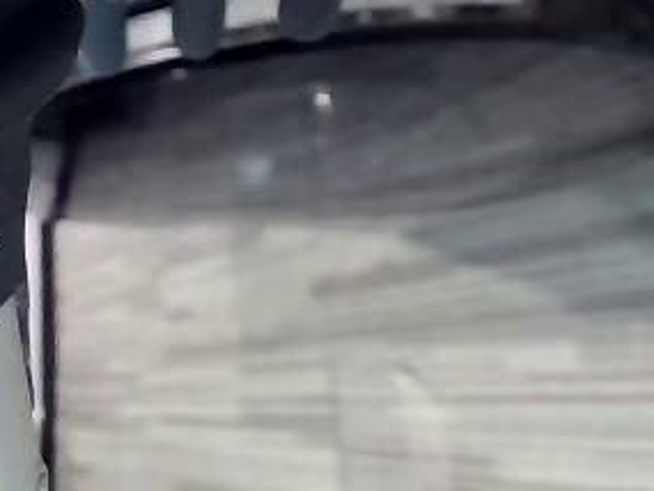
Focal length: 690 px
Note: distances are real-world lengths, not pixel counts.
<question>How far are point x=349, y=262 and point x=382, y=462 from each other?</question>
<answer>approximately 27.6 cm</answer>
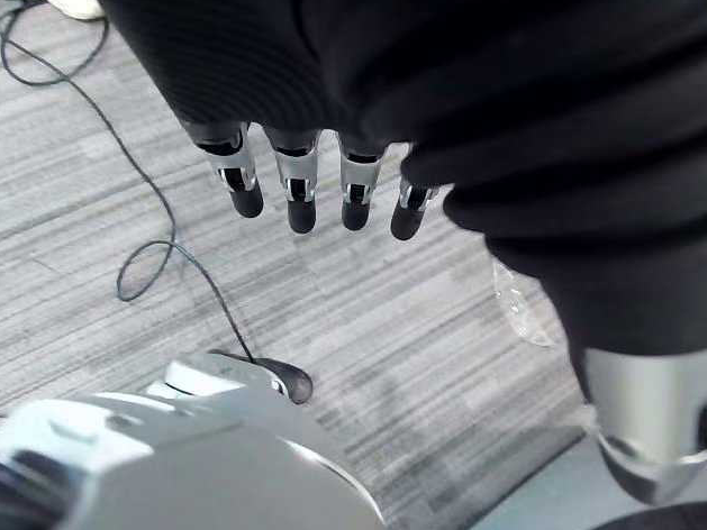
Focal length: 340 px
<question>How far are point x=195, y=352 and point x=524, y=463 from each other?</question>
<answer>approximately 60.3 cm</answer>
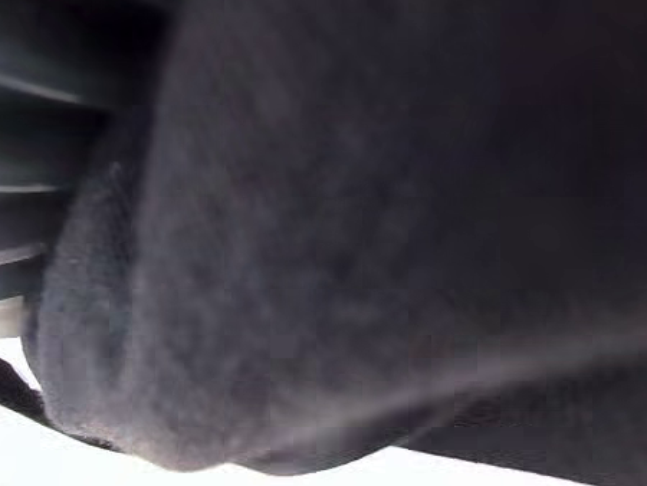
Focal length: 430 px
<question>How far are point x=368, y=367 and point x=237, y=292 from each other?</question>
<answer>approximately 2.1 cm</answer>
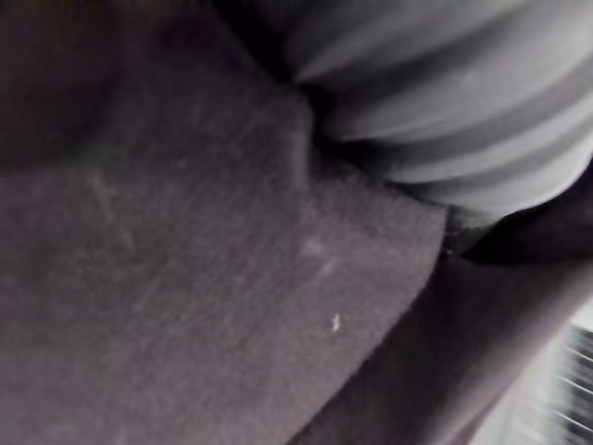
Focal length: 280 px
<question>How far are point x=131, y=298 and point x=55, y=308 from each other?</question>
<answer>approximately 1.3 cm</answer>
